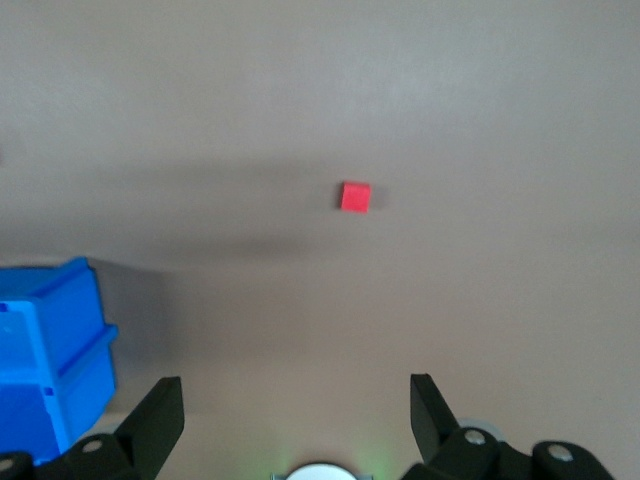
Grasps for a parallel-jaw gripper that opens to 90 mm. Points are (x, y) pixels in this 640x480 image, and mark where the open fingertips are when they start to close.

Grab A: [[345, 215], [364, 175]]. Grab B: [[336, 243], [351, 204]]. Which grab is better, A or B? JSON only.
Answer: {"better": "A", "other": "finger_hits_object"}

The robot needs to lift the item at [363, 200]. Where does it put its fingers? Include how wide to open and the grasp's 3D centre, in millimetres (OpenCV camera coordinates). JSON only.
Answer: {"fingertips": [[335, 194], [375, 198]], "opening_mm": 56, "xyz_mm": [45, -62, 532]}

